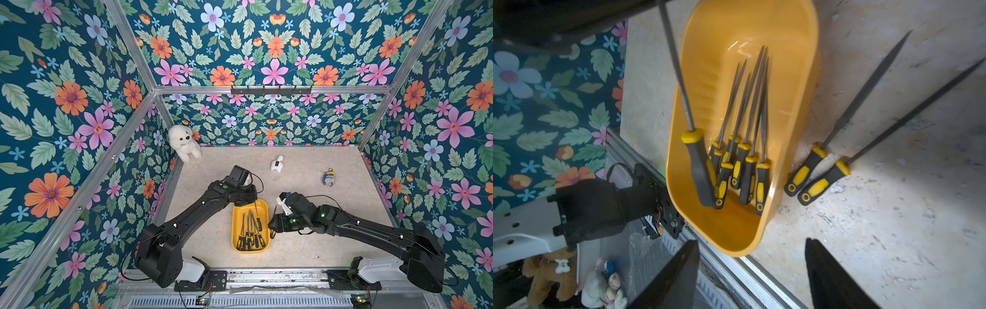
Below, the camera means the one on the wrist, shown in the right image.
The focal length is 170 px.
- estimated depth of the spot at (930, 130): 140 mm
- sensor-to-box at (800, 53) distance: 190 mm
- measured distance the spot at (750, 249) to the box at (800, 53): 198 mm
